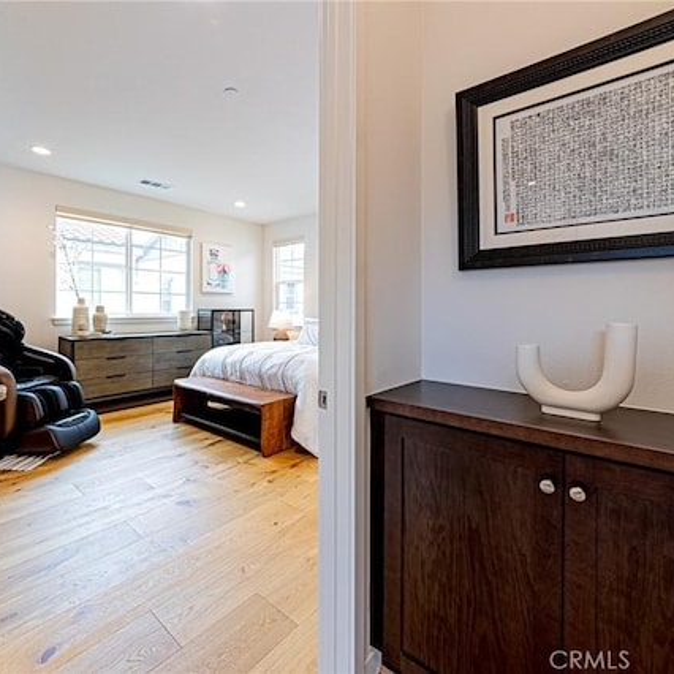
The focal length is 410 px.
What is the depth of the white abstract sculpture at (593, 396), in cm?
90.9
